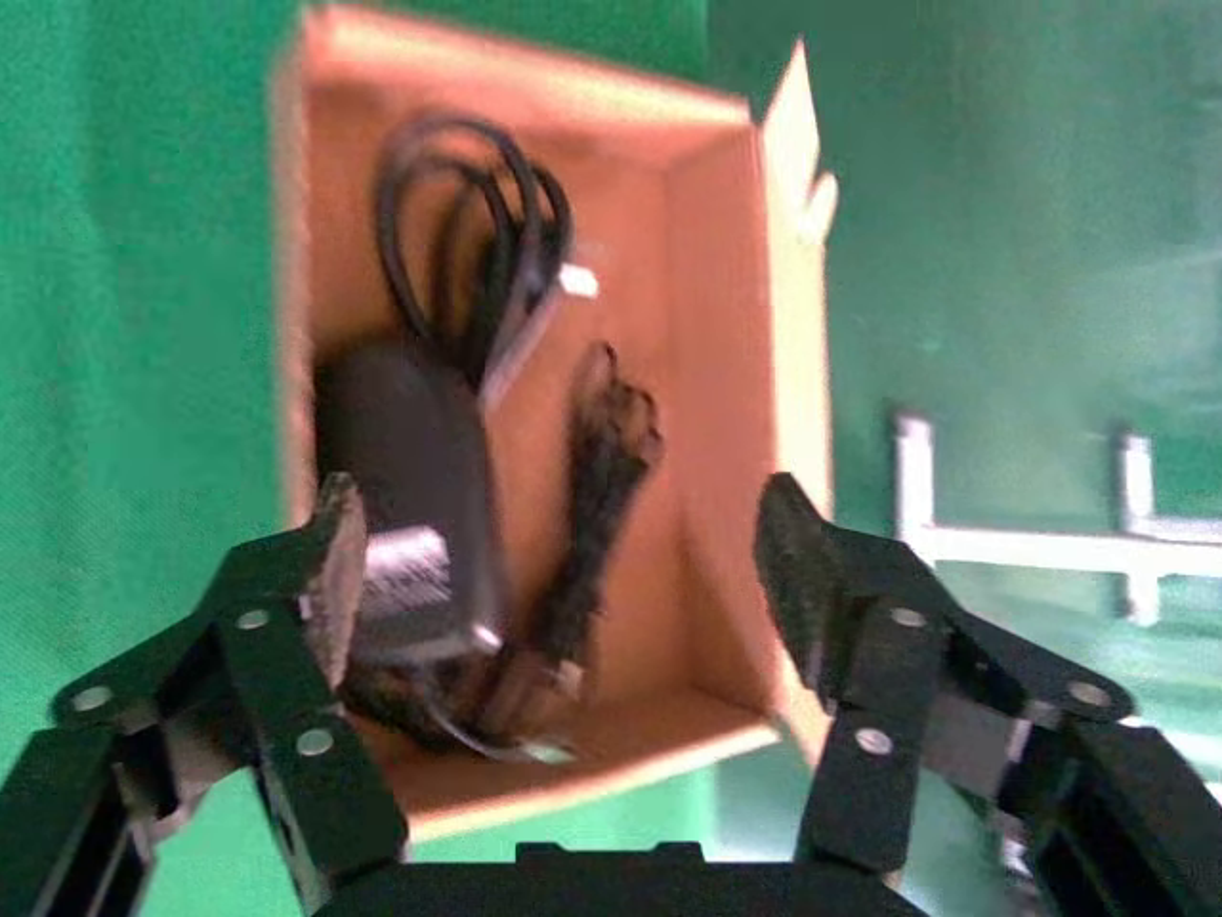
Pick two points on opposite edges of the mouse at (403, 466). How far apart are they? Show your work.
Physical size ≈ 10.9 cm
Edges: (382, 339), (437, 661)
Apparent size = √((437 − 382)² + (661 − 339)²) = 327 px
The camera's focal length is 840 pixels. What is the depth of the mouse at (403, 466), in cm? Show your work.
Depth = focal length × physical size / apparent size = 840 × 10.9 / 327 = 28.0 cm
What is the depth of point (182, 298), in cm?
26.4
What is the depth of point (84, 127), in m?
0.25
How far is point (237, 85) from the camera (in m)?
0.28
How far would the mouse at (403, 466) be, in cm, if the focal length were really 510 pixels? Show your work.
Depth = focal length × physical size / apparent size = 510 × 10.9 / 327 = 17.0 cm
